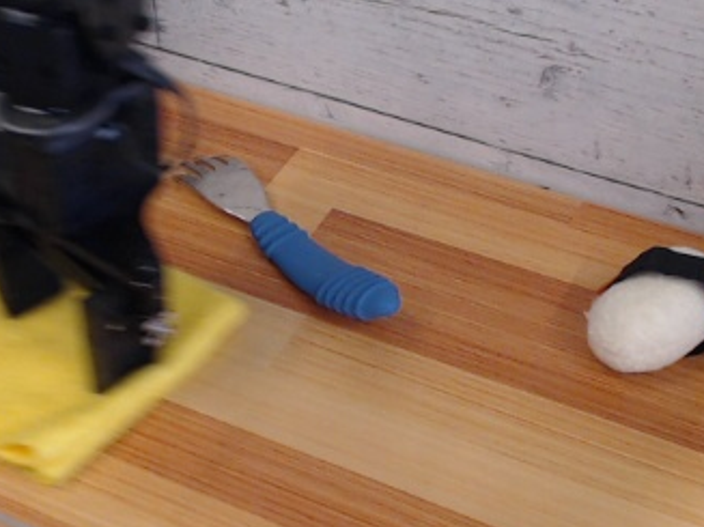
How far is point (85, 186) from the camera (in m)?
0.430
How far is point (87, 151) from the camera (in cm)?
42.2
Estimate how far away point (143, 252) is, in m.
0.430
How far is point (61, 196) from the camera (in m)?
0.424
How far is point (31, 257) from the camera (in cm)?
49.0
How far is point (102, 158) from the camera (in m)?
0.429
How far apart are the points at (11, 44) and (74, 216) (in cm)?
6.4
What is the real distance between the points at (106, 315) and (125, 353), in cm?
3.7
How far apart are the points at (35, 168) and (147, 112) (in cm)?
4.1
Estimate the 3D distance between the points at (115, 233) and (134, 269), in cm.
1.9
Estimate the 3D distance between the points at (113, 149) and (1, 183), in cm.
4.7
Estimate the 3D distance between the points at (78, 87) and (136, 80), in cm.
2.7
